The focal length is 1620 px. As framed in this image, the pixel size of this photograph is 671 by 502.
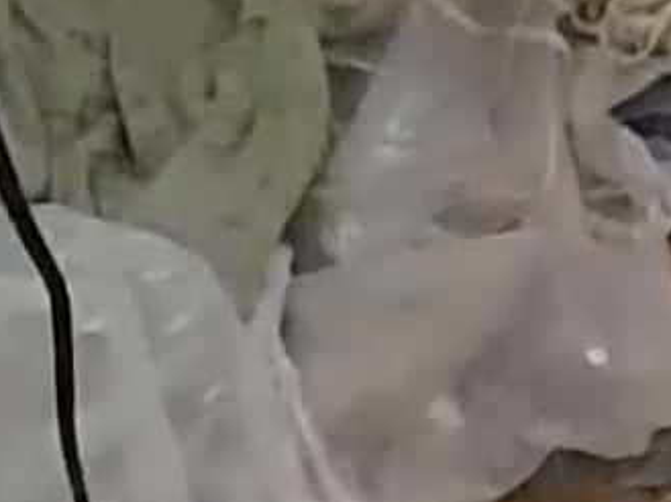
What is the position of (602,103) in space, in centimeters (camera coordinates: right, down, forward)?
(15.7, -8.8, 95.0)

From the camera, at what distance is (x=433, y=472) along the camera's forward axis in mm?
808

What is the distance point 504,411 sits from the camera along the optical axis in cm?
81.4

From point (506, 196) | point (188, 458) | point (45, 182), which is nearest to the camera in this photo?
point (188, 458)

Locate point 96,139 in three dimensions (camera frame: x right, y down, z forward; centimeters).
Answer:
(-14.3, -6.7, 100.4)

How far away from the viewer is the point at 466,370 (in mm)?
822

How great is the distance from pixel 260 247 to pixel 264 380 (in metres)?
0.095

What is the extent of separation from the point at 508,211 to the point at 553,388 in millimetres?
120

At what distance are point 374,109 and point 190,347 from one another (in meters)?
0.234

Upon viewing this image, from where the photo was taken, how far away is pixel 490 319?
824mm

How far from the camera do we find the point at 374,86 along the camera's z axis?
0.973 meters

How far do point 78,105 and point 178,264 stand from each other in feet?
0.730

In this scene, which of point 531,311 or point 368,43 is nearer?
point 531,311

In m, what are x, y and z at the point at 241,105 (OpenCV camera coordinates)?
(-0.053, -0.084, 0.949)

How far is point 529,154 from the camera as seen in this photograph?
0.936 meters

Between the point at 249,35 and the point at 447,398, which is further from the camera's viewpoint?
the point at 249,35

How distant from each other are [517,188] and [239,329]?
183 millimetres

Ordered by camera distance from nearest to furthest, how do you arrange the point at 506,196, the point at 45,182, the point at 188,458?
the point at 188,458 < the point at 506,196 < the point at 45,182

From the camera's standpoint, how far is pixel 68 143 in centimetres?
99.8

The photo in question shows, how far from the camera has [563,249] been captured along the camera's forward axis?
2.734 feet

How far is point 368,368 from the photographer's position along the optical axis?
82.3 centimetres

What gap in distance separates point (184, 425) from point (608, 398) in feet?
0.692

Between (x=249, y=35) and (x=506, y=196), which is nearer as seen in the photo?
(x=506, y=196)
